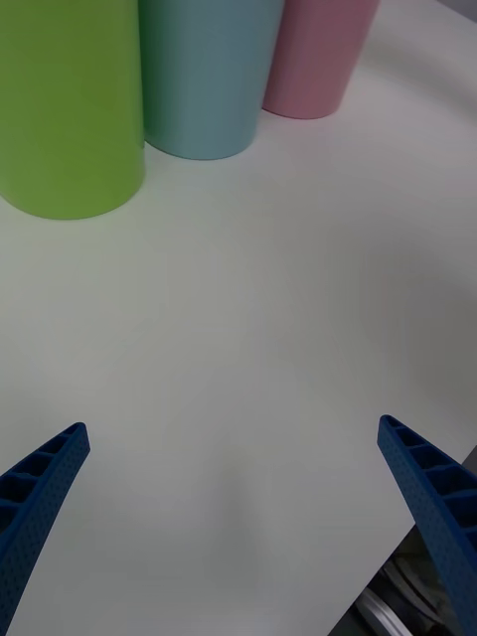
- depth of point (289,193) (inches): 18
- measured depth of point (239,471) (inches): 11
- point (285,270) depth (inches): 15
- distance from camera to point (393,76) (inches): 25
